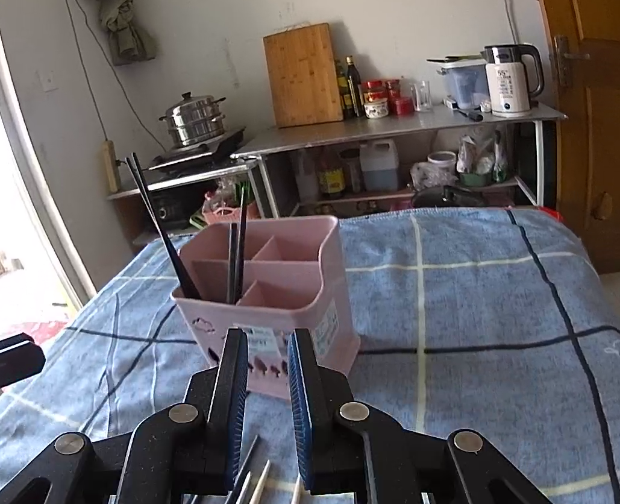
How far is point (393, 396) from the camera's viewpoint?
0.299m

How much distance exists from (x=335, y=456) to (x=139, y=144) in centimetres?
183.8

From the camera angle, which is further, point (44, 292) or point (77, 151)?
point (44, 292)

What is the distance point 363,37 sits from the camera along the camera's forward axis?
1.370m

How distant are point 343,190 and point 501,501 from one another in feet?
5.164

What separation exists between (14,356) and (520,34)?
5.844 ft

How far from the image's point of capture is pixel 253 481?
24.8cm

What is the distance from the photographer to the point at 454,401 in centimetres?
27.7

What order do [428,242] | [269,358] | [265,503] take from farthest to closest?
1. [428,242]
2. [269,358]
3. [265,503]

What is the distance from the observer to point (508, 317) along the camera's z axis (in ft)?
1.122

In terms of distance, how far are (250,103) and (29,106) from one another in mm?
989

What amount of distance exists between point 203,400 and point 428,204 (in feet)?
4.355

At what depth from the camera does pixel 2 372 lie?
13.0 centimetres

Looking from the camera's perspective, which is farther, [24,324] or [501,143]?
[24,324]

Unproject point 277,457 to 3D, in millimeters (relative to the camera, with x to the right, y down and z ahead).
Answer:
(-22, 166, 267)

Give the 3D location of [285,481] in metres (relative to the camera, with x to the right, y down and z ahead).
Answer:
(-0.014, 0.176, 0.246)

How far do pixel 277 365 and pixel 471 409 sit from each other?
0.562ft

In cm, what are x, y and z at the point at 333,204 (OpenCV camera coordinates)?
(10.7, -21.1, 165.4)

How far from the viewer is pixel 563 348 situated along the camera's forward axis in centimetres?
28.2

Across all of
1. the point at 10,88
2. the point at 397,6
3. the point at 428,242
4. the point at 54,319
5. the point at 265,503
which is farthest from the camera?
the point at 54,319

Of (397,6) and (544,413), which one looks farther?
(397,6)

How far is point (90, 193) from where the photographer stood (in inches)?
52.99

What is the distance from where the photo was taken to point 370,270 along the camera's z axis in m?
0.485
